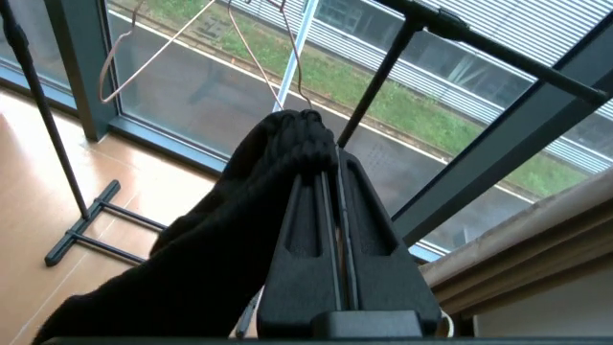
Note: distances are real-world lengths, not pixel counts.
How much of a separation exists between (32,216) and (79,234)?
0.595 feet

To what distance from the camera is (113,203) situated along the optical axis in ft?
4.251

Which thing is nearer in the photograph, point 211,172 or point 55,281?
point 55,281

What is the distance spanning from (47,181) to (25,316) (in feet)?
1.634

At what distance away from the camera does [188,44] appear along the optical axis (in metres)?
1.323

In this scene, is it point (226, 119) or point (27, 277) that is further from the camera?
point (226, 119)

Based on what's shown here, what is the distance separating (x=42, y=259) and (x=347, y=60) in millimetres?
1323

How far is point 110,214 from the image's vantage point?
1.248 metres

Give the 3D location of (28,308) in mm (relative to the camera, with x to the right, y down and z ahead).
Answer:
(-911, 446, 1024)

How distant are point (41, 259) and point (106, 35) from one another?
0.939 metres

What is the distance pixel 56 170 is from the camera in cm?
126.2

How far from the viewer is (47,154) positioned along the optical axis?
1.280m

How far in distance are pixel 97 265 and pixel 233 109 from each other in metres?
0.864

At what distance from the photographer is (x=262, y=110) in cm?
149.3

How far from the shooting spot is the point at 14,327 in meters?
0.993

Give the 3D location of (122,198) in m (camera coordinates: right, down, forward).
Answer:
(-0.768, 0.107, 1.313)

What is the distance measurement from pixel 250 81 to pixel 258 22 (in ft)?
0.962

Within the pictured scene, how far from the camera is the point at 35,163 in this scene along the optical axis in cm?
124.9

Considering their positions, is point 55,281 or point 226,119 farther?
point 226,119

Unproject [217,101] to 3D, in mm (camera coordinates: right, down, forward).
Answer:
(-420, -356, 1527)

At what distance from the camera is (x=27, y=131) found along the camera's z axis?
130.0 centimetres
